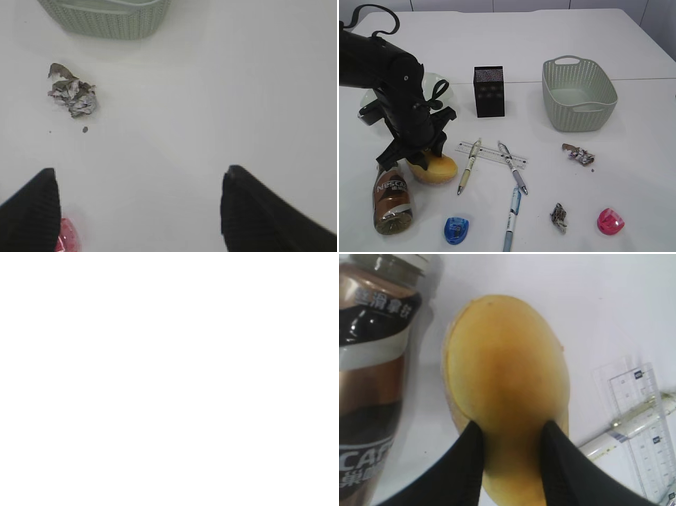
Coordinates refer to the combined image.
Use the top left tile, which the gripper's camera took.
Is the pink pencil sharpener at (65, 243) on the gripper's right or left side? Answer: Left
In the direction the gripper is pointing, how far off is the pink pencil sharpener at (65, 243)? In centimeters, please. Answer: 14.0cm
